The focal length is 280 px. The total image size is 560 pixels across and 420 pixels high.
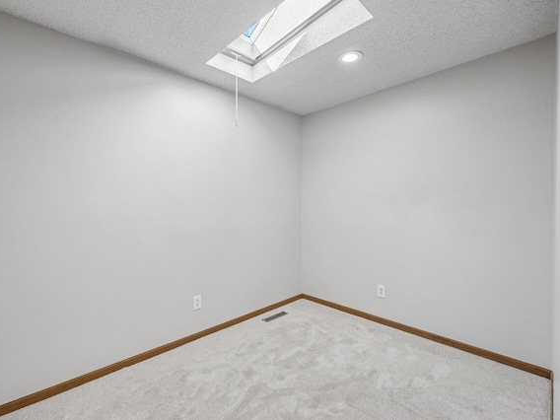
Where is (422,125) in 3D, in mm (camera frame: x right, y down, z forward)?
(1254, -746, 2549)

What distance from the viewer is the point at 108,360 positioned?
2001 millimetres

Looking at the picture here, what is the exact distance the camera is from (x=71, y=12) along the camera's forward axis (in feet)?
5.36

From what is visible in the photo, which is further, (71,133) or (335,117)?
(335,117)

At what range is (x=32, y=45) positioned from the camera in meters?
1.70

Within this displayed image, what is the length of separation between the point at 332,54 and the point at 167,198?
1.71 m

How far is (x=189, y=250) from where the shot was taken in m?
2.47

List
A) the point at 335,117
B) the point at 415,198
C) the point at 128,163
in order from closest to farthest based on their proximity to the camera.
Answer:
the point at 128,163, the point at 415,198, the point at 335,117

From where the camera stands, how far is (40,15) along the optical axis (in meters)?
1.65

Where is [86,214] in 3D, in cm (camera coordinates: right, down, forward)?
(-134, 3, 190)

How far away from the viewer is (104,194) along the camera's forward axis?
198 cm

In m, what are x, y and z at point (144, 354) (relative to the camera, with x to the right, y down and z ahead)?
(-1.05, 1.12, 2.16)

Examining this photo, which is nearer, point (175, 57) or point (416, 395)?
point (416, 395)

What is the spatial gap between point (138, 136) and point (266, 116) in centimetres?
143

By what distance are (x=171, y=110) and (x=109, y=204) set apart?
35.9 inches

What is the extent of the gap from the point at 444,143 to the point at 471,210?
59cm

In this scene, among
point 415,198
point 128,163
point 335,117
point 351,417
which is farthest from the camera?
point 335,117

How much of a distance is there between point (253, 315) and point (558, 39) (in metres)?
3.06

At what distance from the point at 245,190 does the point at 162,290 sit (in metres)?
1.24

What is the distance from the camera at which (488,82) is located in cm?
221

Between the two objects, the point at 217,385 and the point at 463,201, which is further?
the point at 463,201

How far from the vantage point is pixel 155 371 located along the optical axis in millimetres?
2016

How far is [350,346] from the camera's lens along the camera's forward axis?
2.38m
